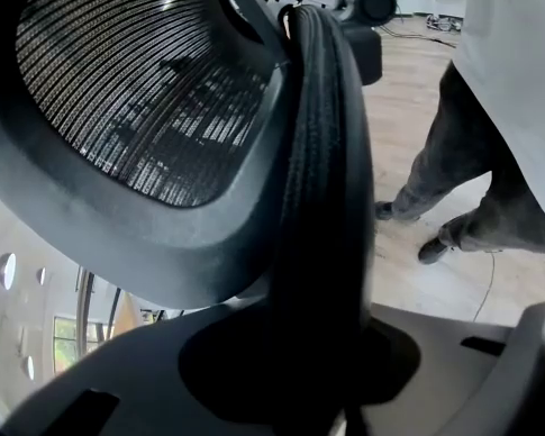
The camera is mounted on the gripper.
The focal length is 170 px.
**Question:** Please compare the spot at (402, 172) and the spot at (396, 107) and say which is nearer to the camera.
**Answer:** the spot at (402, 172)

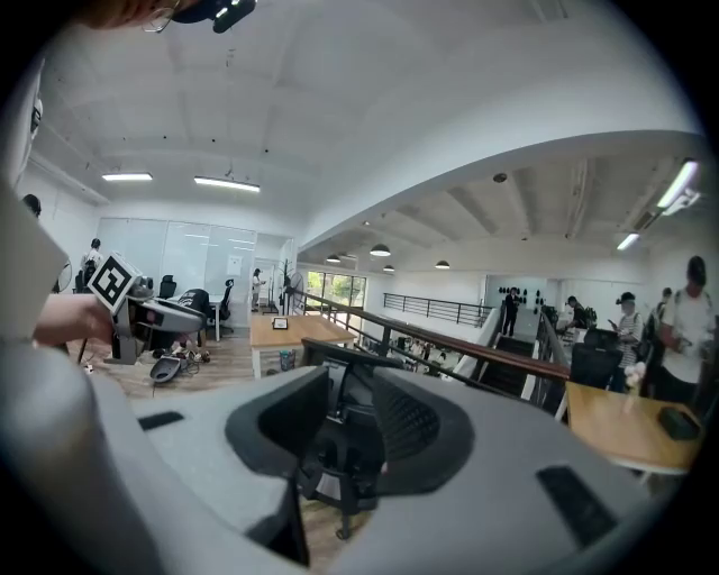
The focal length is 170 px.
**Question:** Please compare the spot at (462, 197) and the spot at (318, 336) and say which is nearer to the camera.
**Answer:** the spot at (318, 336)

